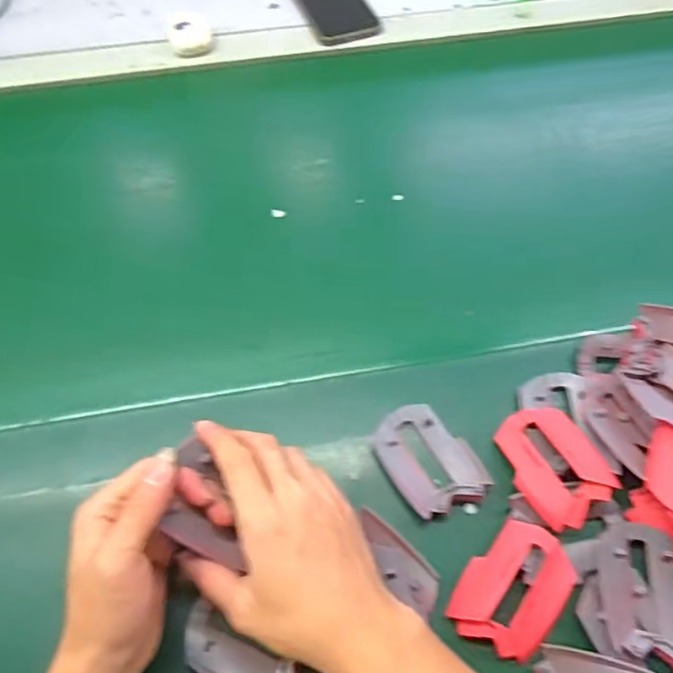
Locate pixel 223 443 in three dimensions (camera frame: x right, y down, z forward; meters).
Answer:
(-0.067, 0.063, 0.357)

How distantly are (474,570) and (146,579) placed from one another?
0.658 ft

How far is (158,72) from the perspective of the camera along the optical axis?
631 mm

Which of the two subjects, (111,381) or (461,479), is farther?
(111,381)

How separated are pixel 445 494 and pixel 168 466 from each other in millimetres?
188

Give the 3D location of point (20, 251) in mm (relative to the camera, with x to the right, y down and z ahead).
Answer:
(-565, -153, 1053)

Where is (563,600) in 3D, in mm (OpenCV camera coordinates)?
(143, 166, 385)

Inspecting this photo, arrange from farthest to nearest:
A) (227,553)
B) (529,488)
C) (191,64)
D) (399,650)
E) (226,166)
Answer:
1. (226,166)
2. (191,64)
3. (529,488)
4. (227,553)
5. (399,650)

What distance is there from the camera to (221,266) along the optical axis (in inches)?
49.50

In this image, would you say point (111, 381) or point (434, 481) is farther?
point (111, 381)

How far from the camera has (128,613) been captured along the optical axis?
31.8 cm

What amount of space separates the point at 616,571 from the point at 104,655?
12.19 inches

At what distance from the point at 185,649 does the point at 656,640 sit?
288 mm

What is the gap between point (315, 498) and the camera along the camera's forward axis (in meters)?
0.348

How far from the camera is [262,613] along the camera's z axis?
32.2 cm

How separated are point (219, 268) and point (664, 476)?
1.009 m

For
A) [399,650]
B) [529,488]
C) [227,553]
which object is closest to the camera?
[399,650]

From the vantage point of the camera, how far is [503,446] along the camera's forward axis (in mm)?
429

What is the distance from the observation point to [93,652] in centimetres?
31.5

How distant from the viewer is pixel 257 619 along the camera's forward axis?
32.3cm

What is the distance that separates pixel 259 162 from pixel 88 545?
954 mm

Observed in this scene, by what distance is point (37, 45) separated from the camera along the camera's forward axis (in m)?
0.660

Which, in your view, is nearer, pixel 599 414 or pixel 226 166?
pixel 599 414
